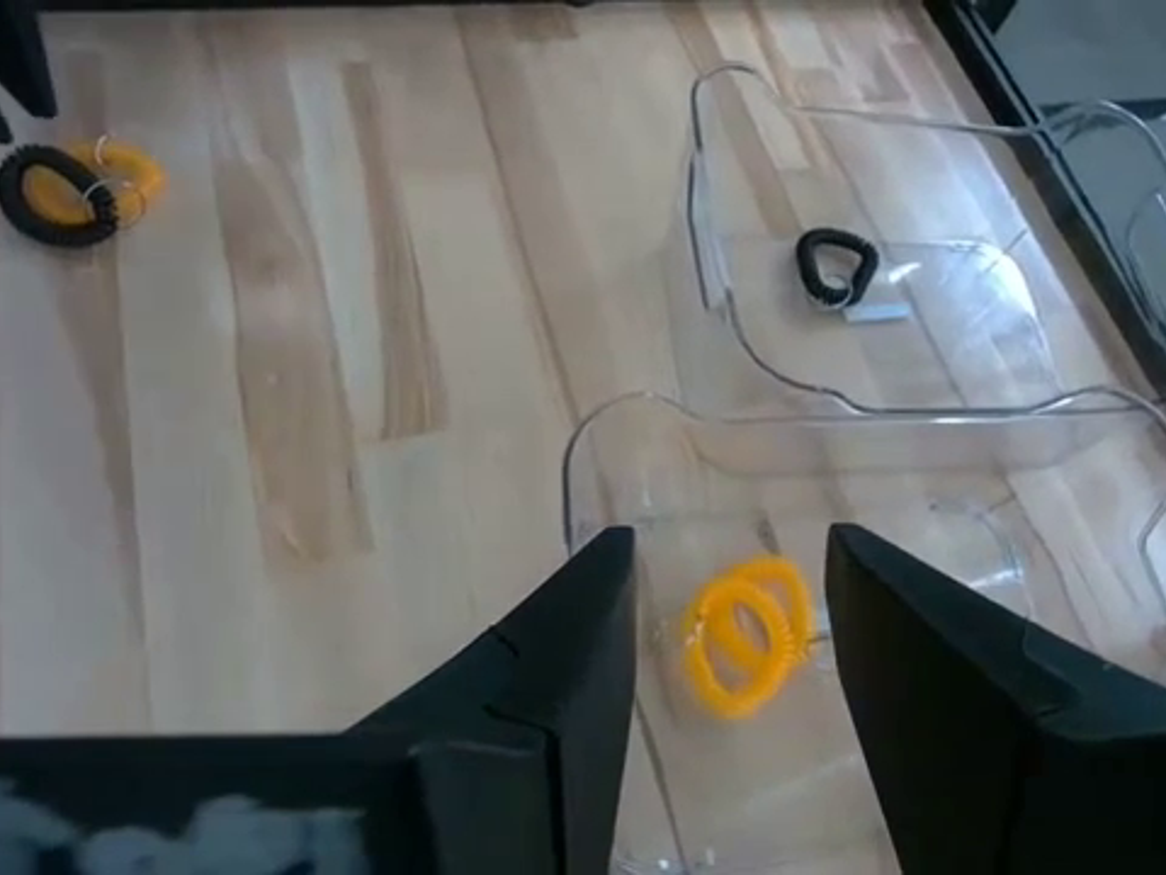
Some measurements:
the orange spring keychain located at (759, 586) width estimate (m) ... 0.070
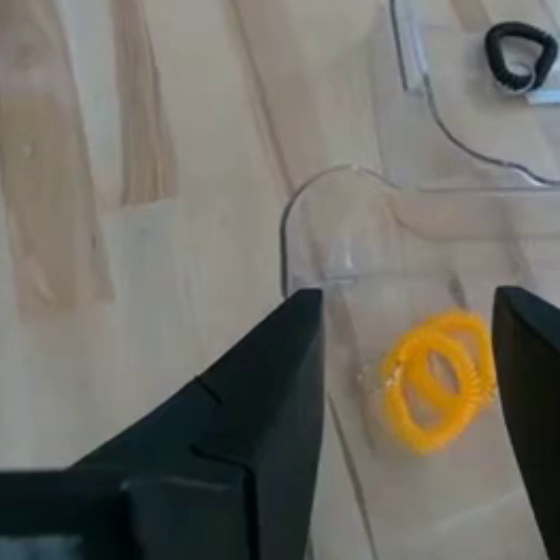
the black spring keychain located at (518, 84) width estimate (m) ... 0.046
